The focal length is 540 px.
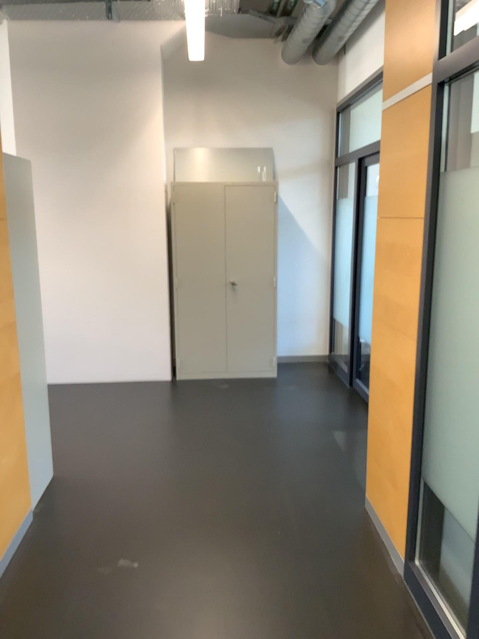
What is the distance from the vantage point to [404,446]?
2.35 m

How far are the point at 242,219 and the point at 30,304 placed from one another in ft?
8.62

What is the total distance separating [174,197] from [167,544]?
3241 millimetres

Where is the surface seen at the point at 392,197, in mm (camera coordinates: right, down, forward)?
(680, -511, 2381)

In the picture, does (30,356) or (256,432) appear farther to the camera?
(256,432)

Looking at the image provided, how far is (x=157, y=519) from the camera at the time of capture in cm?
284

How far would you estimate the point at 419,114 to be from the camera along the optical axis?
86.0 inches

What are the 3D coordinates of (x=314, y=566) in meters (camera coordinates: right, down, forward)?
(0.35, 1.16, 2.46)

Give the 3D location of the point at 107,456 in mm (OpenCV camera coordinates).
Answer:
(-875, 961, 3576)

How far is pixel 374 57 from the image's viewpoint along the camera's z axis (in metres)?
4.06

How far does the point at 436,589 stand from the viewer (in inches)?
87.6

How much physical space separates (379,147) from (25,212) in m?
1.75

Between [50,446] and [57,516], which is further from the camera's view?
[50,446]

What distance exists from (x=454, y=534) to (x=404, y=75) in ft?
6.21

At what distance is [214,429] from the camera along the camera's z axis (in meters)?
4.05

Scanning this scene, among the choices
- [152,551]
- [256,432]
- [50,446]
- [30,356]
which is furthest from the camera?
[256,432]

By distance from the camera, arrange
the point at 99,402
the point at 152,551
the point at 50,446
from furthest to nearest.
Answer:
the point at 99,402, the point at 50,446, the point at 152,551

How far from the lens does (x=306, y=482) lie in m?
3.24

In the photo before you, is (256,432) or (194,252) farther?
(194,252)

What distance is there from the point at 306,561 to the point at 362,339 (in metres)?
2.52

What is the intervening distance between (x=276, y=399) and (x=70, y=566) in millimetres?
2581

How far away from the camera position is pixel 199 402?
15.3ft

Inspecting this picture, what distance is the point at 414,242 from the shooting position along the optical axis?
90.7 inches
